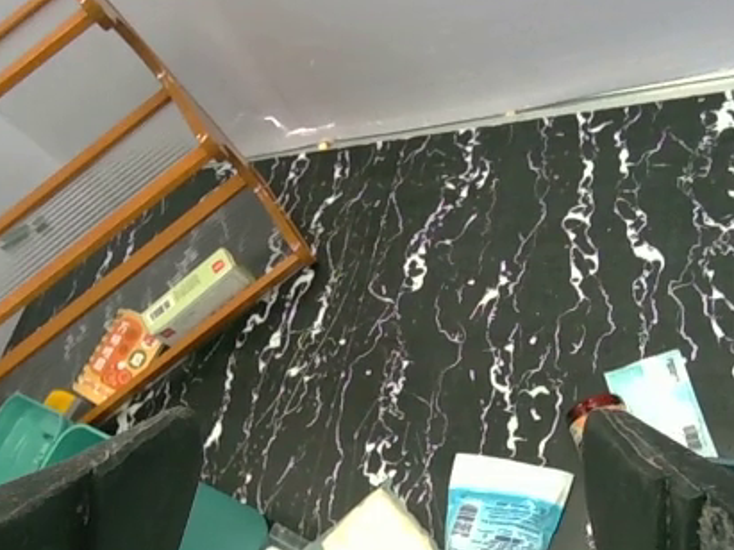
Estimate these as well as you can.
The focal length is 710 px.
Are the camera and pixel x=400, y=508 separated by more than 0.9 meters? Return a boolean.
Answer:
false
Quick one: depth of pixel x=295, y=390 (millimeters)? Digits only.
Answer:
672
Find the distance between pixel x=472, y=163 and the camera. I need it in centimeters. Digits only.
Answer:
72.7
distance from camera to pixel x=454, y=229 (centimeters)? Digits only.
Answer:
69.0
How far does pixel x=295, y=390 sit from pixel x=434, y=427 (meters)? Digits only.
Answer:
0.156
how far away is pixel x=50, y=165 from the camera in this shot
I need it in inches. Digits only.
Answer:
40.9
